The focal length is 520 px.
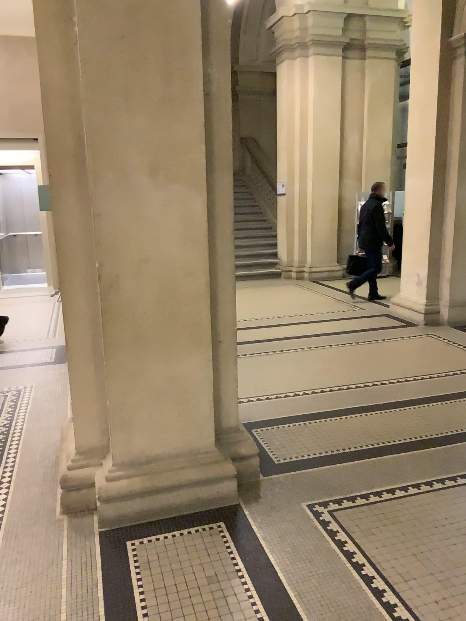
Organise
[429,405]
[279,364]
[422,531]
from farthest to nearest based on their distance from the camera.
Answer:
[279,364] → [429,405] → [422,531]

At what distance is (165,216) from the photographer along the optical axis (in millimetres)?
2455

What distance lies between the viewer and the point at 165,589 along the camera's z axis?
2.12 meters

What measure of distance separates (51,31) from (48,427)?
8.21 feet

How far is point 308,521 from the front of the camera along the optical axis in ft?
8.33

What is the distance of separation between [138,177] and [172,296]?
585 mm

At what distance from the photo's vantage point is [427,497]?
2736 mm

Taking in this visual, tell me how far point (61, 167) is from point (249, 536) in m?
1.95

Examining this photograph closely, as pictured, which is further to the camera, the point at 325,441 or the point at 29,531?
the point at 325,441

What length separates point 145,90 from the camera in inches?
90.7

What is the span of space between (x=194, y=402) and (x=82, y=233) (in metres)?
1.02

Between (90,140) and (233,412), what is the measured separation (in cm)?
161

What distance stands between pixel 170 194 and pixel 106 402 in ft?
3.60

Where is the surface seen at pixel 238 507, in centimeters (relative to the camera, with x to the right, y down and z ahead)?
(3, 106, 268)

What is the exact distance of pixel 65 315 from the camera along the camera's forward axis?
258 cm

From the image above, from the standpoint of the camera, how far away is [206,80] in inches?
101

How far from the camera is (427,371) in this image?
459 centimetres

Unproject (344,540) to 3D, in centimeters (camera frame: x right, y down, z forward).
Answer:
(52, 110, 239)

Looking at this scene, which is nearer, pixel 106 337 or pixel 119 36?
pixel 119 36

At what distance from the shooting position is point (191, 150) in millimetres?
2527

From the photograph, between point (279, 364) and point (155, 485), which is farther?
point (279, 364)

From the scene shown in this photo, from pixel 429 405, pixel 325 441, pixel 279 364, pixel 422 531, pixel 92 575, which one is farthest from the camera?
pixel 279 364

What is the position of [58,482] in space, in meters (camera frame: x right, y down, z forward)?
(-0.94, 0.97, 2.80)
